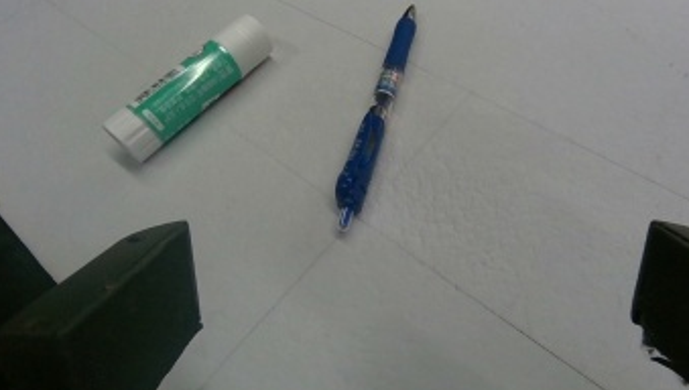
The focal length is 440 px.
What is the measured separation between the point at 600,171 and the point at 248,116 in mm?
178

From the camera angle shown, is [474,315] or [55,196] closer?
[474,315]

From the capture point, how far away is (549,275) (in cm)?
17.4

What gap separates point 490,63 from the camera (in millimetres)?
239

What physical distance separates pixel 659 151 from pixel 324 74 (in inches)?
6.86

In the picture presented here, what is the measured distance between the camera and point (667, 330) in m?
0.081

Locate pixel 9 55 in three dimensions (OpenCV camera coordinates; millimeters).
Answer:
(-218, -91, 305)

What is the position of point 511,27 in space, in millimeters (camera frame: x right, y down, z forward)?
(96, -97, 251)

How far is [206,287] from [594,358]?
0.522 ft

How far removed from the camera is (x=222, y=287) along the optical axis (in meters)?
0.194

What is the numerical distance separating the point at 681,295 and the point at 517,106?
0.526 ft

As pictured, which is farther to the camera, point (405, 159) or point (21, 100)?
point (21, 100)

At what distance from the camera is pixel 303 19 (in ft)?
0.921

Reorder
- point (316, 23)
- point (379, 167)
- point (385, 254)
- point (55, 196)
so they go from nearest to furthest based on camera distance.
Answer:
point (385, 254), point (379, 167), point (55, 196), point (316, 23)

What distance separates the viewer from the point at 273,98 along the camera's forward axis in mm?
249

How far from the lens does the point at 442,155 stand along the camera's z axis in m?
0.213

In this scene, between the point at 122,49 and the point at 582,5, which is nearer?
the point at 582,5

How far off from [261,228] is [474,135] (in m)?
0.113

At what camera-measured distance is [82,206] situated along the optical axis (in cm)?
23.0

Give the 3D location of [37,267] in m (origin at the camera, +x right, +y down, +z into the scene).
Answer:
(-0.144, 0.034, 0.215)

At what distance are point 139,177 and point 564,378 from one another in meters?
0.215

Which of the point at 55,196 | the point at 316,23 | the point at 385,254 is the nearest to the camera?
the point at 385,254

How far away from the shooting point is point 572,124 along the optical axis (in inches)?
8.29
